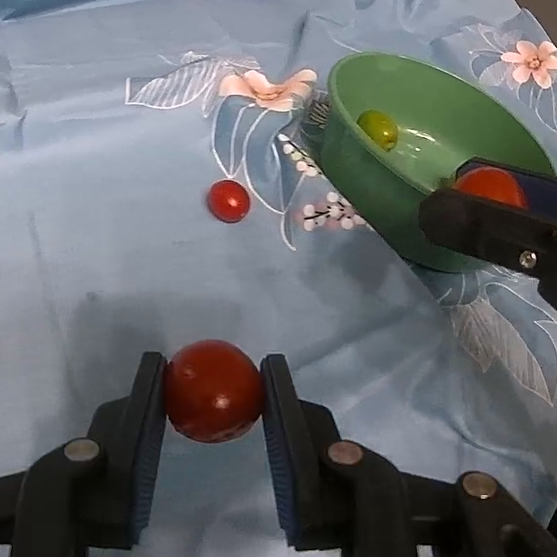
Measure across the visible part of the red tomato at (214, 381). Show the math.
True span ≈ 2.7 cm
Edges: (214, 340), (214, 443)
Apparent span = 443 - 340 = 103 px
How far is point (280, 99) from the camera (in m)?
0.34
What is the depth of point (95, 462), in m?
0.07
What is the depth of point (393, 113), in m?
0.38
